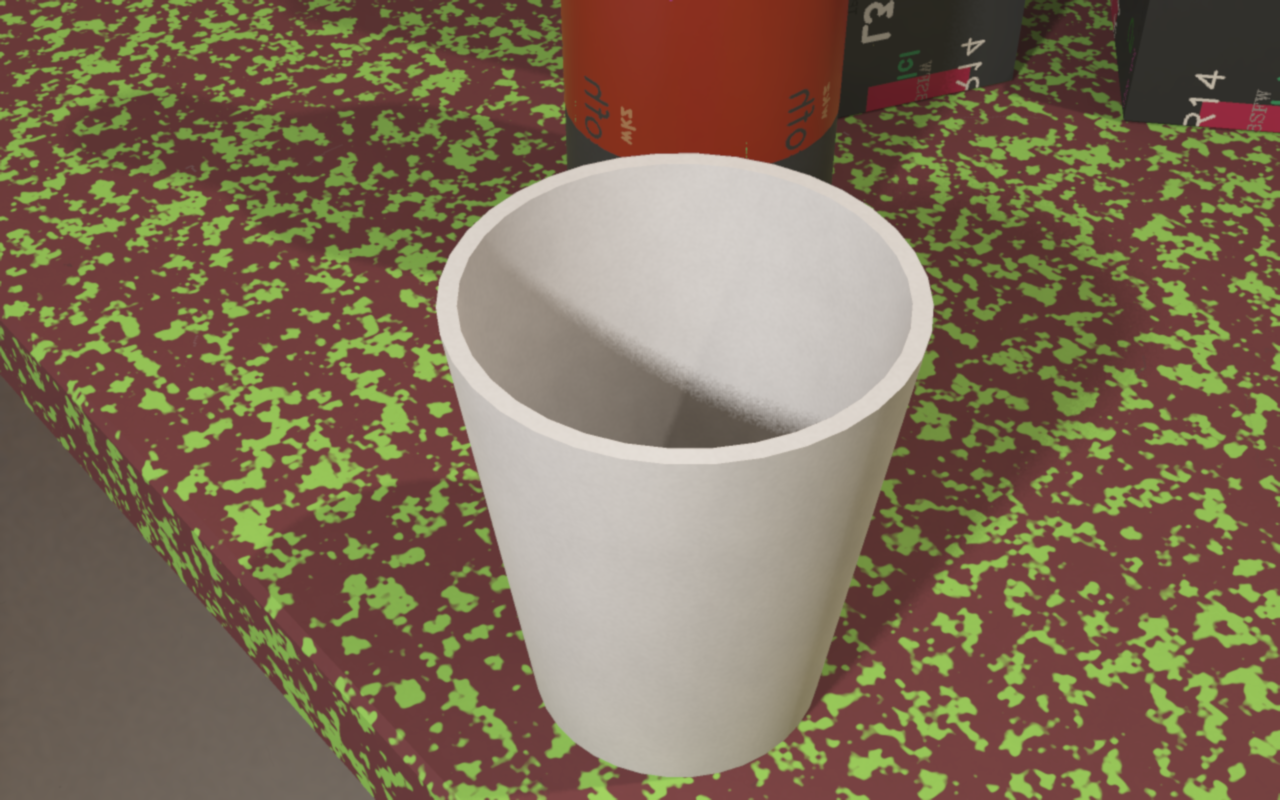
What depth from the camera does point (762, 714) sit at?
282mm

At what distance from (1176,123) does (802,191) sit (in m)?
0.202

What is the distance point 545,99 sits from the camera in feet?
1.472

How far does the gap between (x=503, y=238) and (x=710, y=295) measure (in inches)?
1.62

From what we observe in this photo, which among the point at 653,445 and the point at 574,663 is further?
the point at 653,445

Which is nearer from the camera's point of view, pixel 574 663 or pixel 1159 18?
pixel 574 663

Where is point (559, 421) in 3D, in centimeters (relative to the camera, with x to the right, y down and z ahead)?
(-1.4, 0.4, 29.5)

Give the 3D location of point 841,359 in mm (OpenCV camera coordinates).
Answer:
(33, -7, 280)

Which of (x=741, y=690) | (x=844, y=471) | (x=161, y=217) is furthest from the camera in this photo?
(x=161, y=217)

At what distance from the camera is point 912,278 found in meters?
0.255

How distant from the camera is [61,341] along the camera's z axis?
37.6cm

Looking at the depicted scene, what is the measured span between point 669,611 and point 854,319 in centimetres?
5.8

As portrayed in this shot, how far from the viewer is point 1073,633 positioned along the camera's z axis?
31.4 cm

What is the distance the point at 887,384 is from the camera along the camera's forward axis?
0.780 ft

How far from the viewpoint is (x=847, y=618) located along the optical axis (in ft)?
1.039

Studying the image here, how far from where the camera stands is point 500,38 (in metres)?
0.472

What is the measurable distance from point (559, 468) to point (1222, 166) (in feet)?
0.838
